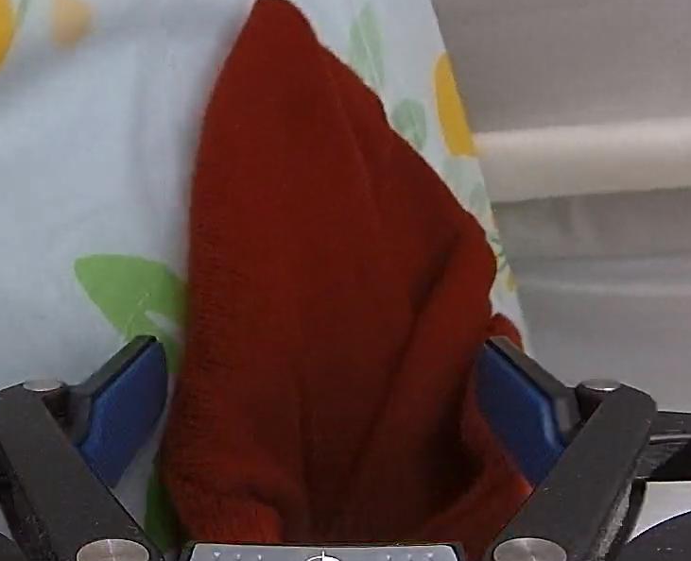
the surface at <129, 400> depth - 0.122 m
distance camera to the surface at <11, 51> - 0.132 m
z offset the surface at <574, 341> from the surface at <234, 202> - 0.339 m
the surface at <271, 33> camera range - 0.196 m
